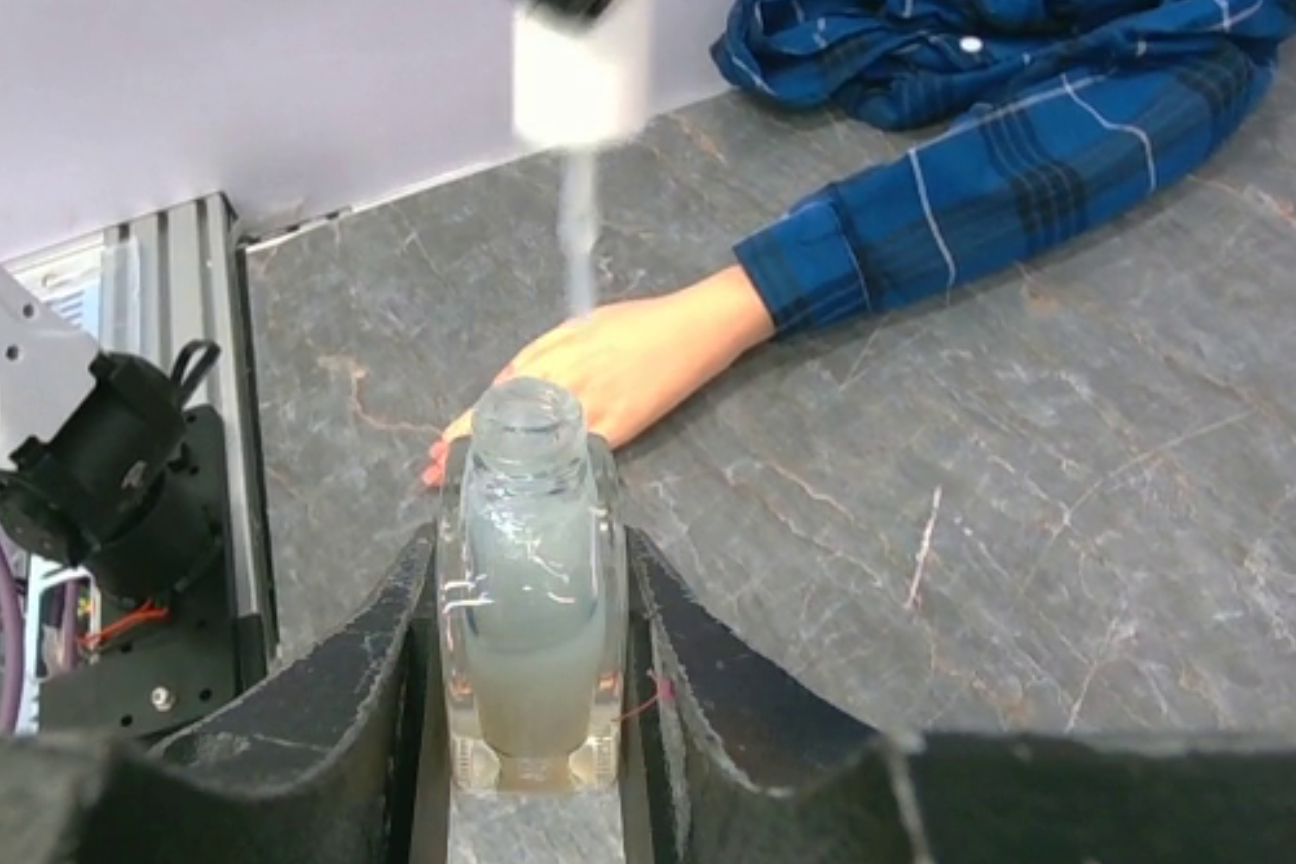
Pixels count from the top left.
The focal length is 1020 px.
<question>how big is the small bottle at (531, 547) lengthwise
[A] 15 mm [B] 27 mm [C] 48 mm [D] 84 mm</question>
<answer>C</answer>
